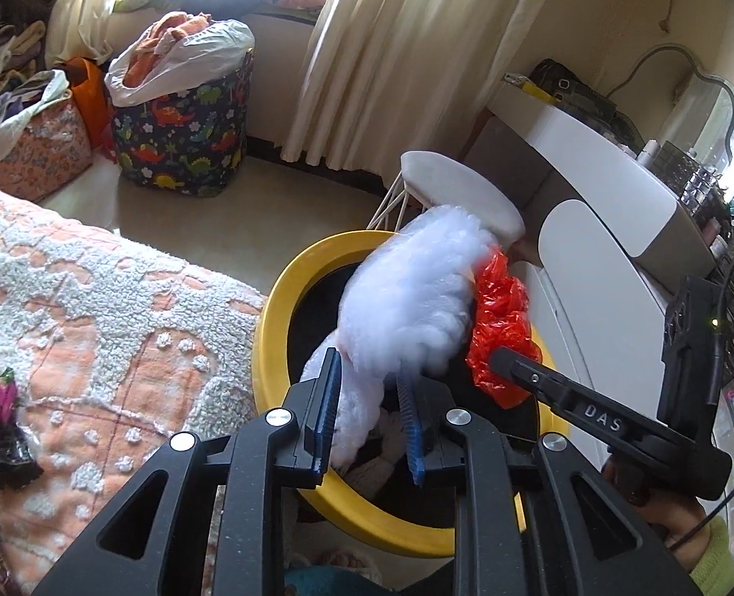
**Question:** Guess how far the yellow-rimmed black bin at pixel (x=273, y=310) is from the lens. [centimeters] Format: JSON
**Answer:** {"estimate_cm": 18.2}

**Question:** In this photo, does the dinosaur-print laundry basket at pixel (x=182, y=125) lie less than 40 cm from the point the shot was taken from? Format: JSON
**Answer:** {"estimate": false}

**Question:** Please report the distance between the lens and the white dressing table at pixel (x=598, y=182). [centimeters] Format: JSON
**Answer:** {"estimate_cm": 48.0}

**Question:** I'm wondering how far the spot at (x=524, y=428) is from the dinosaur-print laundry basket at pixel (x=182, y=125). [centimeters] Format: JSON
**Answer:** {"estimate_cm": 104.4}

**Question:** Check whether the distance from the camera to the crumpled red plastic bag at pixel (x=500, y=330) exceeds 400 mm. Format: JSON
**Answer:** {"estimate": false}

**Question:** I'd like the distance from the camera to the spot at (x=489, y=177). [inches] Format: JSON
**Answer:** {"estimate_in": 48.2}

